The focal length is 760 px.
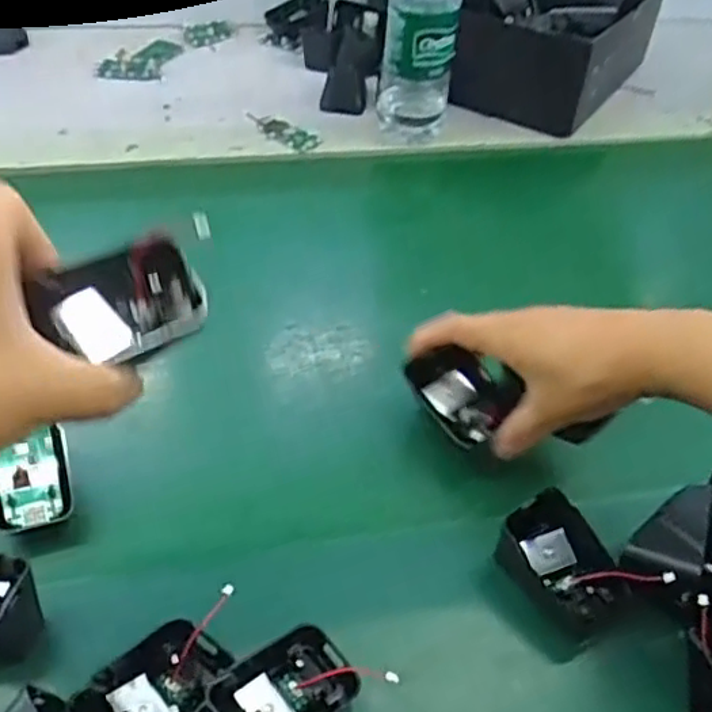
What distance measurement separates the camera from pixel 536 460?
52.6 centimetres

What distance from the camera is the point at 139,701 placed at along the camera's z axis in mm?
328

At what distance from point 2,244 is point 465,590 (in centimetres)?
33.5

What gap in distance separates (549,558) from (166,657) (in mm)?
201

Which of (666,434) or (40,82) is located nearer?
(666,434)

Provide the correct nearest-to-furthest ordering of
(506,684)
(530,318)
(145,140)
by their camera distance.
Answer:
(506,684)
(530,318)
(145,140)

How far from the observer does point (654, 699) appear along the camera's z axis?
14.37 inches

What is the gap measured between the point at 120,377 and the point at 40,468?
18.1 cm

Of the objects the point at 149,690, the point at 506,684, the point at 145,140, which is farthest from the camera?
the point at 145,140

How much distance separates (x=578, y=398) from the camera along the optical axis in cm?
40.8

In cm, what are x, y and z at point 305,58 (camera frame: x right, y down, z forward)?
(-5.4, -31.7, 85.3)

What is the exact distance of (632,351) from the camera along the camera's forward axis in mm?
378

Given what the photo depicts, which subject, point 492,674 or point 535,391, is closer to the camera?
point 492,674

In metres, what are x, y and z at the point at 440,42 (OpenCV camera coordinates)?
(0.072, -0.265, 0.679)

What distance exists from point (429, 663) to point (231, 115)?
552 millimetres

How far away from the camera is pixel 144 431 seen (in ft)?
1.612

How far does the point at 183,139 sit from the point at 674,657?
0.584m

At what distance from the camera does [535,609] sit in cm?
38.9

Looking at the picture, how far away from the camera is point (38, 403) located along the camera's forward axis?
0.768 ft

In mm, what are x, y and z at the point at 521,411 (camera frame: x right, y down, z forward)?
(94, 32, 433)

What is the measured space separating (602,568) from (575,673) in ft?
0.185

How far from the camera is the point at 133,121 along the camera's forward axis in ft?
2.420

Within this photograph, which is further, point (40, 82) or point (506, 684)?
point (40, 82)
